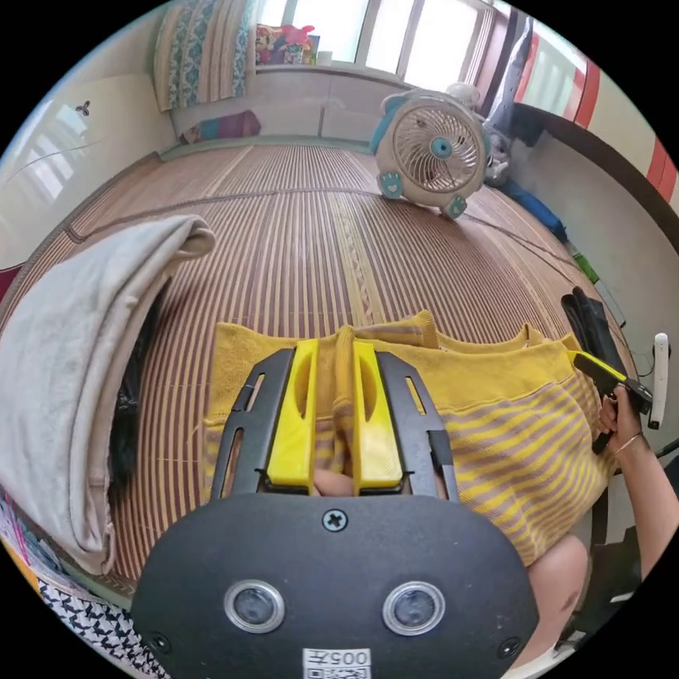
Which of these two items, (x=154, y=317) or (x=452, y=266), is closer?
(x=154, y=317)

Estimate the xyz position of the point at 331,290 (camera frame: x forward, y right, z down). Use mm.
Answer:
(275, -10, -63)

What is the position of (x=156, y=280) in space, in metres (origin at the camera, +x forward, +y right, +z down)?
(0.180, -0.195, -0.067)

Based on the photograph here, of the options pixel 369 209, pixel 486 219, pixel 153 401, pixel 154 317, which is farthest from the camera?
pixel 486 219

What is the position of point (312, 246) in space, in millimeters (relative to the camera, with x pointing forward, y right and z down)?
(321, -41, -144)

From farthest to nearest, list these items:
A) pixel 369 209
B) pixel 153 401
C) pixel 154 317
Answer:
pixel 369 209 > pixel 154 317 > pixel 153 401

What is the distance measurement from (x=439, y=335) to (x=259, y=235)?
12.48 inches

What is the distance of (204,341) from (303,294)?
5.16 inches

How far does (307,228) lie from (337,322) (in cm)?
20.7

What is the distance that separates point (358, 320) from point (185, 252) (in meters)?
0.233

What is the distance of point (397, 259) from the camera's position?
0.339 metres

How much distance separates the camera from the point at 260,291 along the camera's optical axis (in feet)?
0.856

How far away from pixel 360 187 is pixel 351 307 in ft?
1.451

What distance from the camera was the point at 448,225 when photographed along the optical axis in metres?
0.478

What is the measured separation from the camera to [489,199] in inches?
31.88

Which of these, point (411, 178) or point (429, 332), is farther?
point (411, 178)

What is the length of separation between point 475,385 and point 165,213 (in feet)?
2.307

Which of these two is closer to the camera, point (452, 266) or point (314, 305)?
point (314, 305)

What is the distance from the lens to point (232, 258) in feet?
0.967

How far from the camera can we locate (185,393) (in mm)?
188

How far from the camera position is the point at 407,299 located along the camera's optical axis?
0.292 meters

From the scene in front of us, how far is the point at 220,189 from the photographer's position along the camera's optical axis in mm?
452

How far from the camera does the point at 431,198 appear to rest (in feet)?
1.531
